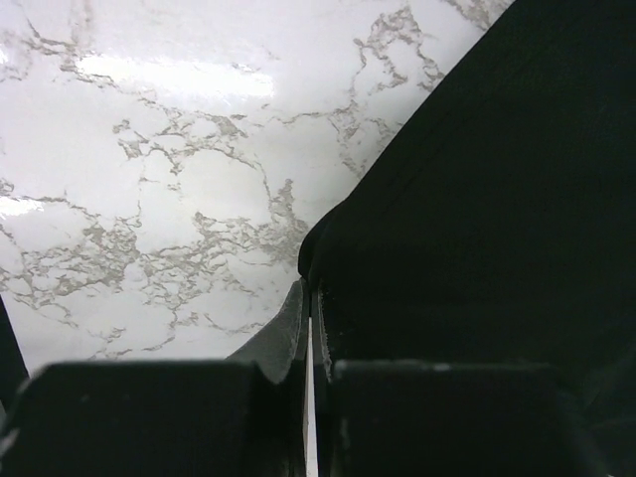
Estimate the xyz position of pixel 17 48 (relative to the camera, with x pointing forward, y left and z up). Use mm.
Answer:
(113, 88, 56)

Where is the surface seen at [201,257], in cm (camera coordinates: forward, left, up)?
(14.7, 4.3, -0.7)

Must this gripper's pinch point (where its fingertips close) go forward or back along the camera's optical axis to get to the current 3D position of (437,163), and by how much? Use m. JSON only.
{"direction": "back", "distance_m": 0.025}

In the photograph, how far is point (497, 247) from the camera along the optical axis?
0.453 ft

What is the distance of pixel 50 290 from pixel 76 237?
1.23 inches

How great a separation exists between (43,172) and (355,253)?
4.40 inches

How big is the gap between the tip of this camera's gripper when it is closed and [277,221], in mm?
31

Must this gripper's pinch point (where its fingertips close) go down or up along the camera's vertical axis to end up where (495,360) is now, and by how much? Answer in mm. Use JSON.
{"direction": "down", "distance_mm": 31}

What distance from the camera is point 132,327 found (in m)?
0.165

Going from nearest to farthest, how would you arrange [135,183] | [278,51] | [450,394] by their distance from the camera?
1. [450,394]
2. [278,51]
3. [135,183]

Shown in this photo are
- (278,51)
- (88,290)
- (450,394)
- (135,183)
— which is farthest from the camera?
(88,290)

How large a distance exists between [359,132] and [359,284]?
0.186 ft

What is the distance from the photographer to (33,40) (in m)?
0.112

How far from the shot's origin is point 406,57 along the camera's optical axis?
4.39 inches

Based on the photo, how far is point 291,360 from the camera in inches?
3.14

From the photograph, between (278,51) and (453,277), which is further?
(453,277)

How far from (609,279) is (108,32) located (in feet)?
0.617

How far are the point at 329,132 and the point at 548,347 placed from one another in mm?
128

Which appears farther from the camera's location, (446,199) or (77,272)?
(77,272)

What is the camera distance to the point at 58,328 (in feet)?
0.547

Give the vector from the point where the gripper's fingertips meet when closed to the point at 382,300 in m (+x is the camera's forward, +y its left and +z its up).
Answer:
(0.002, -0.027, -0.003)

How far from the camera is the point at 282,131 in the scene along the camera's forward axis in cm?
12.3

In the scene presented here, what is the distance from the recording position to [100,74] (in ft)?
0.380

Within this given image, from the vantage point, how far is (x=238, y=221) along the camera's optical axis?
0.457 ft

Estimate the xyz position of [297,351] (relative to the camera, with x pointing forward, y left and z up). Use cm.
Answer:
(8.6, 0.4, -2.5)

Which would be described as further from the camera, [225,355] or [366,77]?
[225,355]

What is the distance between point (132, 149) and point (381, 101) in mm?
82
